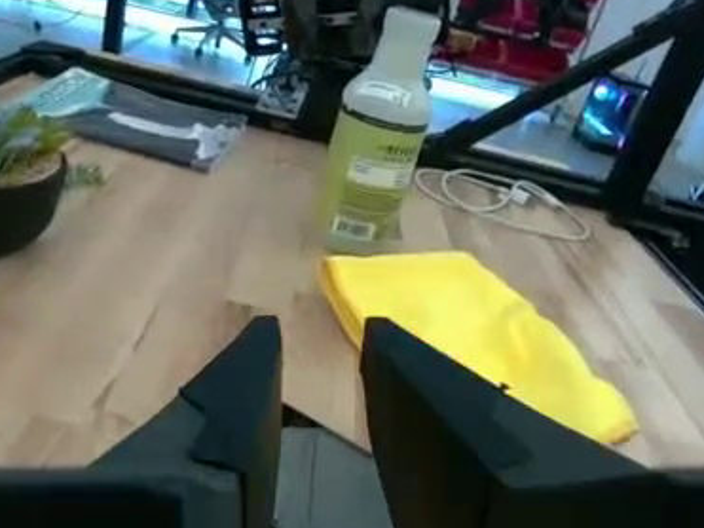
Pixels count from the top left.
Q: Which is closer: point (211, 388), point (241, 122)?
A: The closer one is point (211, 388).
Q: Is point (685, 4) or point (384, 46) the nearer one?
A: Point (384, 46).
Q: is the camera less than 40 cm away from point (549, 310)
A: no
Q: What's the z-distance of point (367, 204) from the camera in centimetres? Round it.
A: About 55 cm from the camera.
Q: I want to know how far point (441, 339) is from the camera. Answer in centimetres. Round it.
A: 42 cm.
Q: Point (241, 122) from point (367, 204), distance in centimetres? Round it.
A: 28 cm or so.
